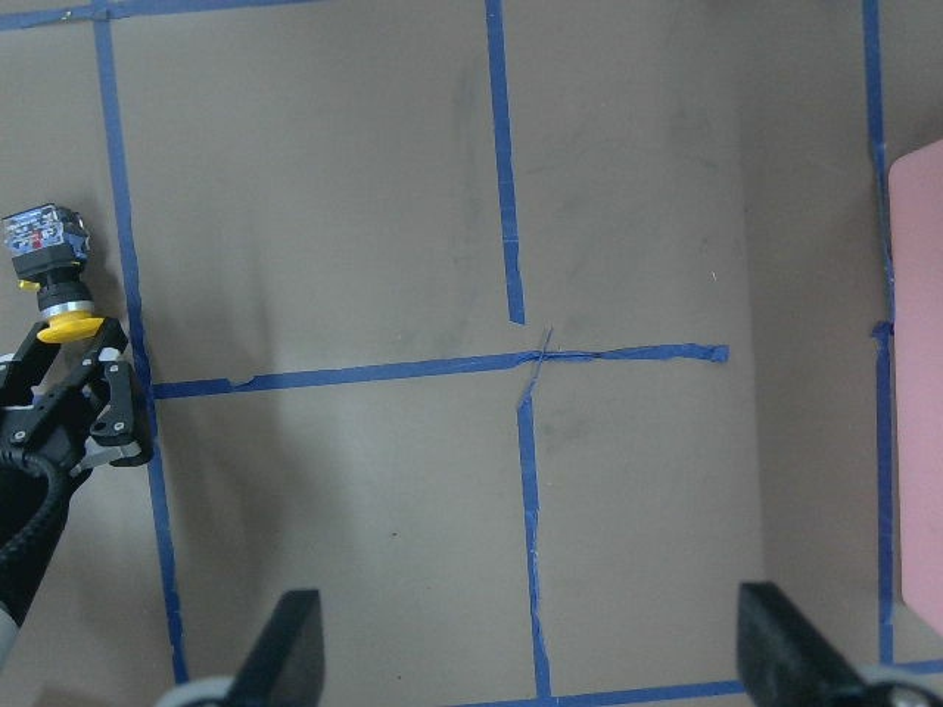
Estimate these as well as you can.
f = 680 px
Is the target, the button located at (44, 258), left or right of where the fingers are? Answer in a sentence.
I'm going with left.

Estimate depth: the button located at (44, 258). Give it in cm. Tell me briefly.
40.3 centimeters.

